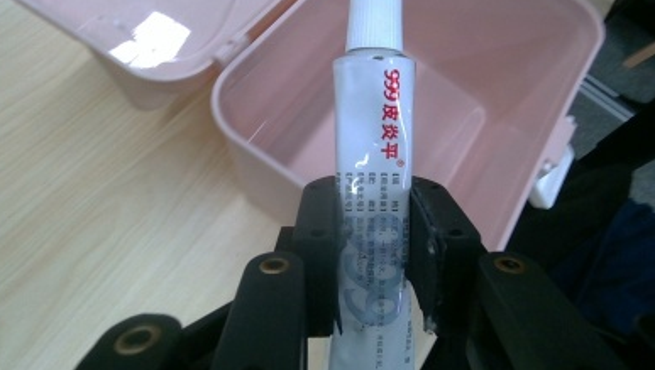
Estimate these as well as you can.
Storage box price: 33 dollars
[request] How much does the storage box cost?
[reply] 33 dollars
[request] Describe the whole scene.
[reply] A black gripper holds a white tube with red and dark printing and a ribbed white cap. Behind it, an open pink plastic box with its lid folded back sits on a light wood-grain table. Part of a dark floor and some dark fabric can be seen on the right.
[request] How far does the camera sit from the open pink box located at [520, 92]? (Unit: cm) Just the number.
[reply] 29.5
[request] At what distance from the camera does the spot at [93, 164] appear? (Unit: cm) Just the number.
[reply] 27.5
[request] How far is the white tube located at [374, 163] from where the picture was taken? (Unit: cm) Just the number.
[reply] 9.2
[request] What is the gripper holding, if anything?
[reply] A white tube with red lettering
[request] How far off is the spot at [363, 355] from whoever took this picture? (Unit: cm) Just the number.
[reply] 9.5
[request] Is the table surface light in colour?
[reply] Yes, it is.
